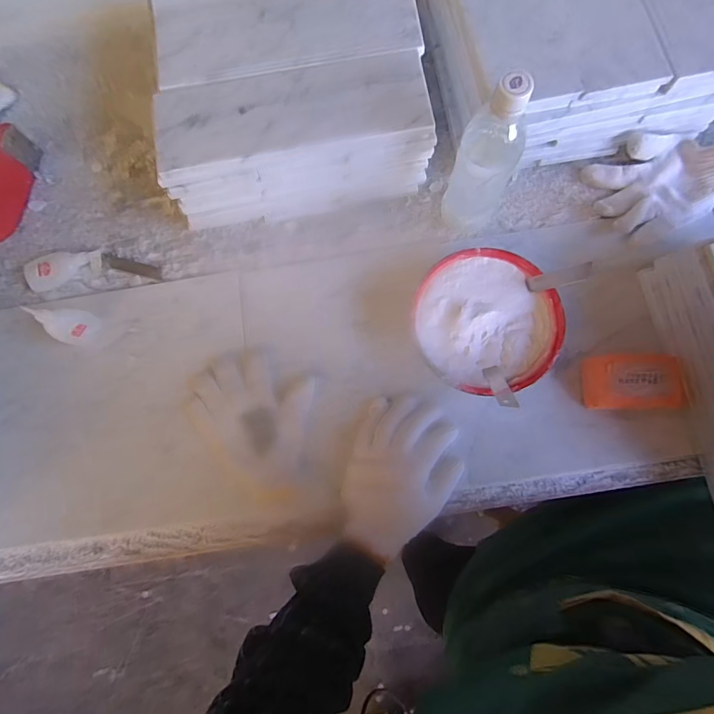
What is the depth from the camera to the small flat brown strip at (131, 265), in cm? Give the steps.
Edge pixels: (101, 259), (161, 275)
Actual size across the view ≈ 8.5 cm
Size in pixels = √((161 - 101)² + (275 - 259)²) = 62 px
Focal length ≈ 410 px
Distance = focal length × actual size / size in pixels = 410 × 8.5 / 62 = 56.2 cm
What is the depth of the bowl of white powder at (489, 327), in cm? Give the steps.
Edge pixels: (500, 249), (500, 404)
Actual size across the view ≈ 18.2 cm
Size in pixels = 404 - 249 = 155 px
Distance = focal length × actual size / size in pixels = 410 × 18.2 / 155 = 48.1 cm
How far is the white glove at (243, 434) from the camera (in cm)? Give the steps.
Edge pixels: (258, 350), (258, 497)
Actual size across the view ≈ 17.7 cm
Size in pixels = 497 - 350 = 147 px
Distance = focal length × actual size / size in pixels = 410 × 17.7 / 147 = 49.4 cm
